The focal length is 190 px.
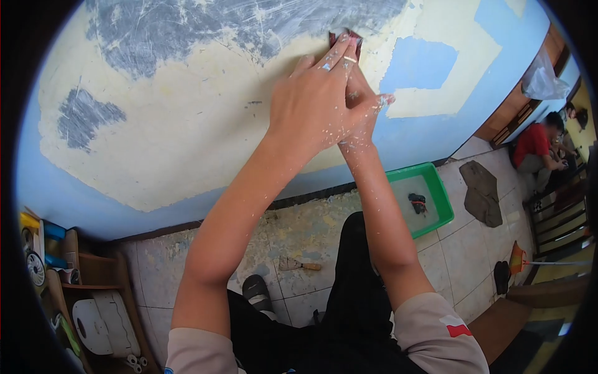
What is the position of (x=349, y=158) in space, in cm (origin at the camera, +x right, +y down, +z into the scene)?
(6.0, -4.5, 28.5)

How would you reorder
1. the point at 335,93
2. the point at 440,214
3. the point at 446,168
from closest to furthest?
the point at 335,93 → the point at 440,214 → the point at 446,168

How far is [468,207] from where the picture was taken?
35.00 inches

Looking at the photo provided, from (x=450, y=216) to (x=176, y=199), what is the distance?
3.735 ft

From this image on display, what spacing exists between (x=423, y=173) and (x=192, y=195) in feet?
3.485

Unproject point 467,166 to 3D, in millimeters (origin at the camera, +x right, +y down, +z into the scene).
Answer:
(1103, -154, 998)

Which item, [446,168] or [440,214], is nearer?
[440,214]

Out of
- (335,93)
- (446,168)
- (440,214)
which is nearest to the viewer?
(335,93)

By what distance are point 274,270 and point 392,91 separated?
2.473ft

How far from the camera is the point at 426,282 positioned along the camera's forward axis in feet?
0.837

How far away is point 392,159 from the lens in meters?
0.671

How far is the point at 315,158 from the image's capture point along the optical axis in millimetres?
547

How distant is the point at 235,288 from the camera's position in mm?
703

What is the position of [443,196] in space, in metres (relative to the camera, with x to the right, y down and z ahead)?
(0.669, 0.043, 0.790)

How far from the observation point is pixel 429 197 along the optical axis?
0.859 m

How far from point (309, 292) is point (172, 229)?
2.319 feet

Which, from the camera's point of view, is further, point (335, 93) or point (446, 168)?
point (446, 168)

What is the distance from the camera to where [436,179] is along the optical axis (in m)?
0.832

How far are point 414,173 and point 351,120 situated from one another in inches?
34.78

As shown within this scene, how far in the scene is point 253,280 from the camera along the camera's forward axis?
696 mm

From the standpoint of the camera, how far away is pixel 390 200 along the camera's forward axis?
0.298m

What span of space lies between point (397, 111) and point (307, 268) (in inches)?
25.87
